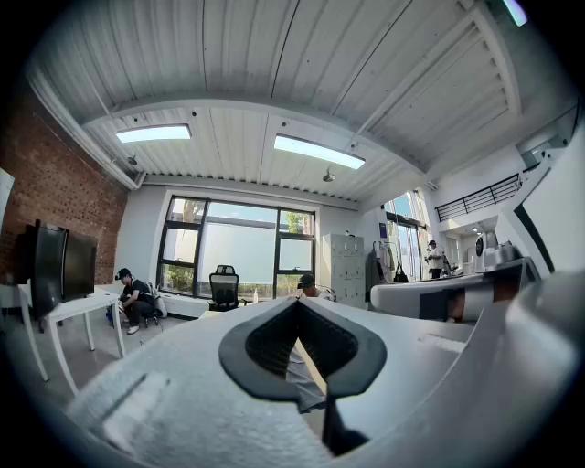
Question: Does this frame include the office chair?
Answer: Yes.

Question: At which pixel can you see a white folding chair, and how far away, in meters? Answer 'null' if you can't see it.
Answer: null

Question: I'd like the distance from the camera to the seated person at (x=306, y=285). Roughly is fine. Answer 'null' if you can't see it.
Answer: 1.6m.

